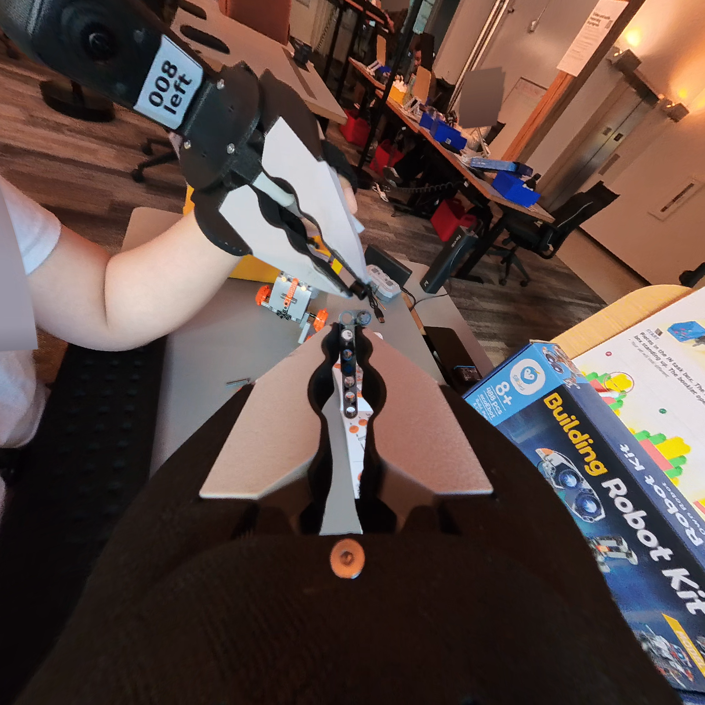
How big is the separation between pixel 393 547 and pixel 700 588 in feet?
1.19

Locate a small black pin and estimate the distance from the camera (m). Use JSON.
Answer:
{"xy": [361, 293], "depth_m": 0.150}

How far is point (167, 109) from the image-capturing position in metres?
0.17

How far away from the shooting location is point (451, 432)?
7.8 centimetres

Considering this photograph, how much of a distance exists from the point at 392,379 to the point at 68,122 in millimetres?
2993

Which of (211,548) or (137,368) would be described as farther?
(137,368)

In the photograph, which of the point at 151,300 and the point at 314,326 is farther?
the point at 314,326

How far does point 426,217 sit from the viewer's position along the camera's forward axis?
3314 mm

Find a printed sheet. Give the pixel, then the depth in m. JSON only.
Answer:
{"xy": [648, 362], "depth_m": 0.374}

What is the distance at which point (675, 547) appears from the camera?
251 mm

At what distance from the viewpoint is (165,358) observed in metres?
0.41

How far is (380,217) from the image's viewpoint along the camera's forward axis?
112.70 inches

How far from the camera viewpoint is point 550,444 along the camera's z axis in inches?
13.58

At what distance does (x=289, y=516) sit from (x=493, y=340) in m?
2.41

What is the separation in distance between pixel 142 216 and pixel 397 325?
559 mm

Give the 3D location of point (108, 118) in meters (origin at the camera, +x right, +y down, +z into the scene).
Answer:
(-1.727, -1.657, 2.097)

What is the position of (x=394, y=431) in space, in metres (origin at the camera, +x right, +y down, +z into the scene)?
(0.011, 0.021, 0.079)

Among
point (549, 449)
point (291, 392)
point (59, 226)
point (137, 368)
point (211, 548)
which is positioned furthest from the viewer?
point (137, 368)

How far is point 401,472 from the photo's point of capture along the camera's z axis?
6.8 centimetres

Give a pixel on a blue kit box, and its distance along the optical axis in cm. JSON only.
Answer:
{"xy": [595, 477], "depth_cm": 30.4}

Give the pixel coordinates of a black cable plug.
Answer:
(378, 311)
